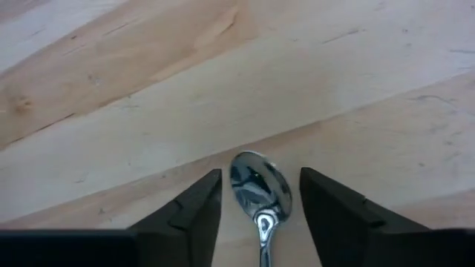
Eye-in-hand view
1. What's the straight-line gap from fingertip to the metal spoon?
0.8 cm
